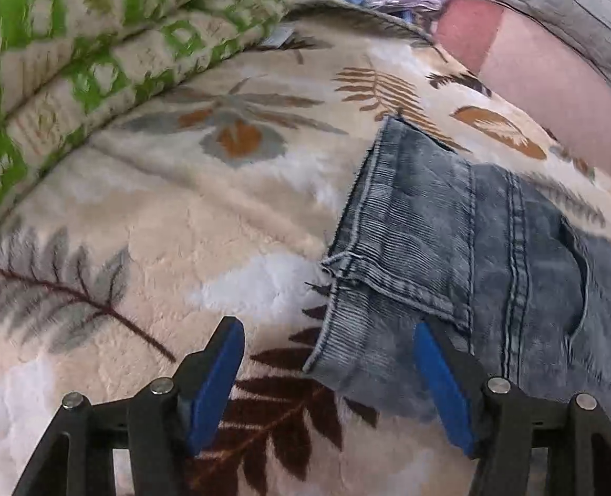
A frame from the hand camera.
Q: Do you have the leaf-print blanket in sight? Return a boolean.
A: True
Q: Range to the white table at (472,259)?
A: I'd need a view that shows the white table, and this one doesn't.
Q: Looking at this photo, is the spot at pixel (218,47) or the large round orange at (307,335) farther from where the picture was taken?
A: I can't spot any large round orange.
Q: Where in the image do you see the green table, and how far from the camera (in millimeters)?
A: No green table in view, so I can't say.
